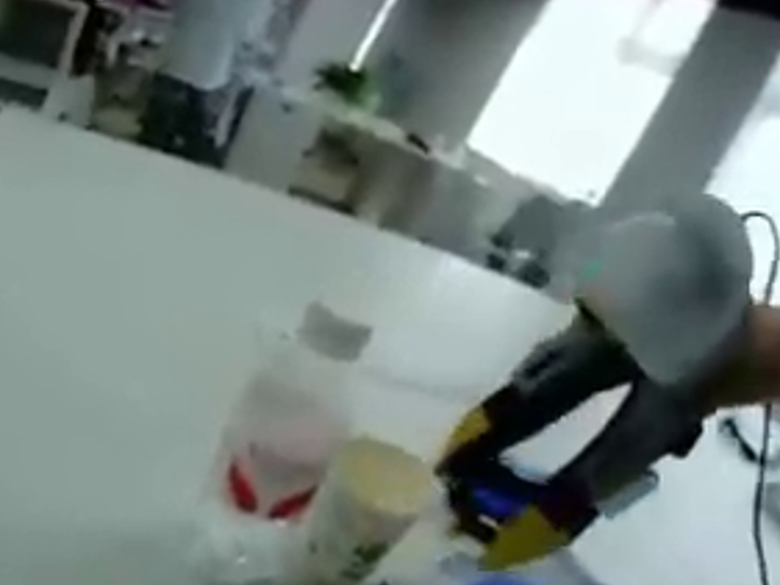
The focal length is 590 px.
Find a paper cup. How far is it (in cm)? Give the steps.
Position in the image: (378, 486)
Edges: (332, 582), (398, 451)
Size in pixels = √((398 - 332)² + (582 - 451)²) = 147 px
Actual size ≈ 9.2 cm
Distance from the camera = focal length · actual size / size in pixels = 590 · 9.2 / 147 = 36.9 cm
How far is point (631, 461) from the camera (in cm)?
24.9
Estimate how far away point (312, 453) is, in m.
0.276
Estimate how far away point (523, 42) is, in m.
4.123
